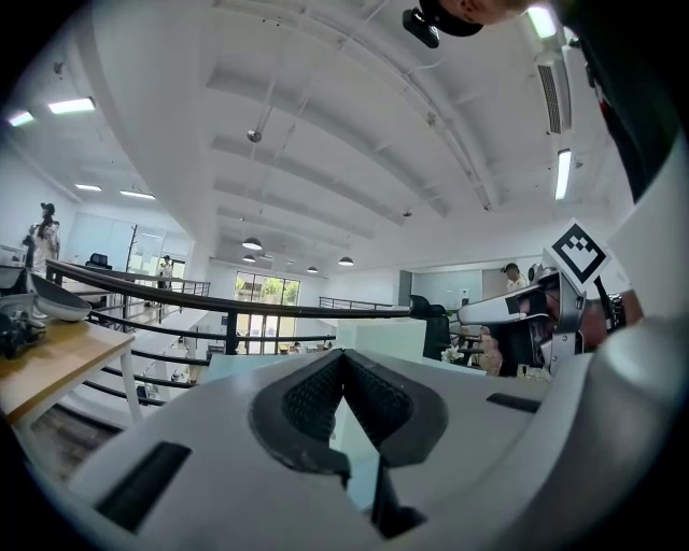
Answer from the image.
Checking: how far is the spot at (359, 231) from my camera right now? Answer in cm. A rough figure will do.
About 590cm

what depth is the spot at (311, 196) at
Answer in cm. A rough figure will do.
About 424cm

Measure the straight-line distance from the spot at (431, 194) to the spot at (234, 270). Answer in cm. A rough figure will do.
About 735cm

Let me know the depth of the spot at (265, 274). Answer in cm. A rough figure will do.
About 649cm

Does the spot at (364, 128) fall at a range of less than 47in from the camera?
No

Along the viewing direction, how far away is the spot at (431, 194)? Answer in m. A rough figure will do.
About 3.45m

